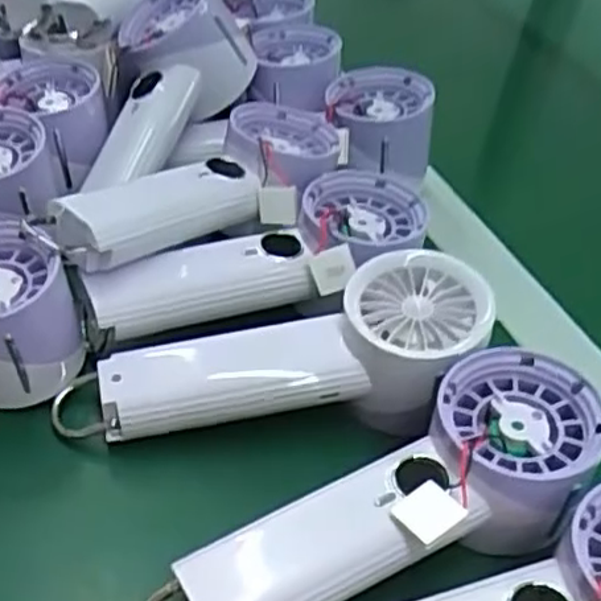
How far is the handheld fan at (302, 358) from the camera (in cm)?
36.7
